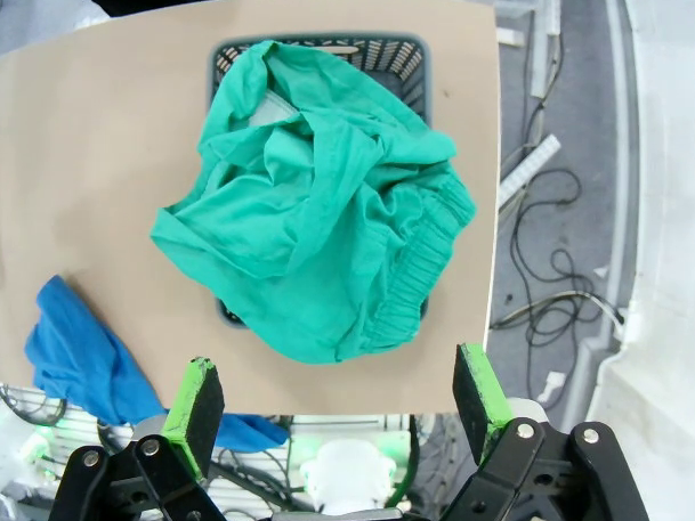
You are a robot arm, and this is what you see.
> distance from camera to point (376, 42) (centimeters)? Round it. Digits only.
39
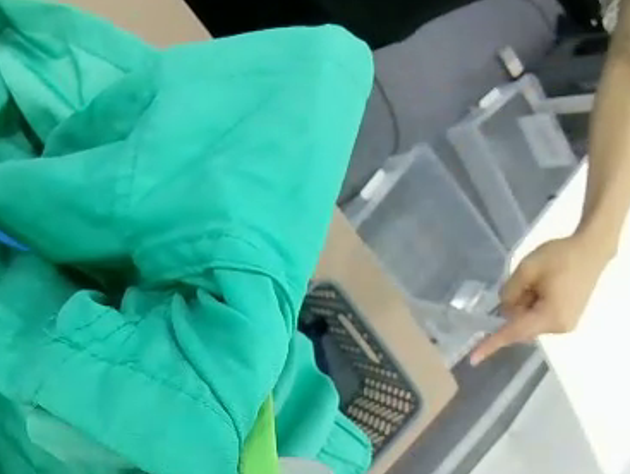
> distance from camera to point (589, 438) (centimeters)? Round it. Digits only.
109
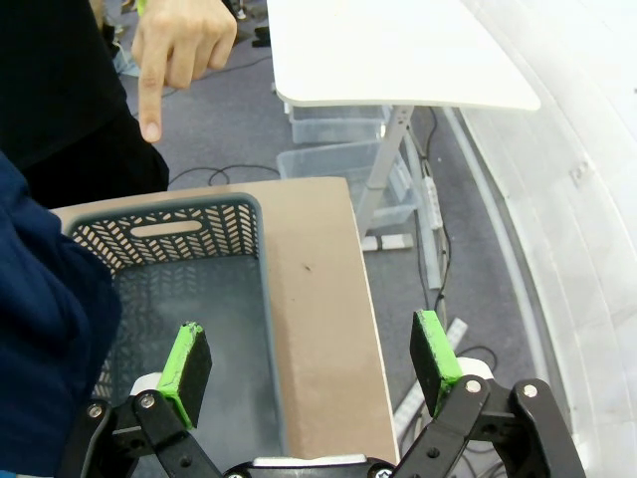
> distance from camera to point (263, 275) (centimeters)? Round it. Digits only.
32
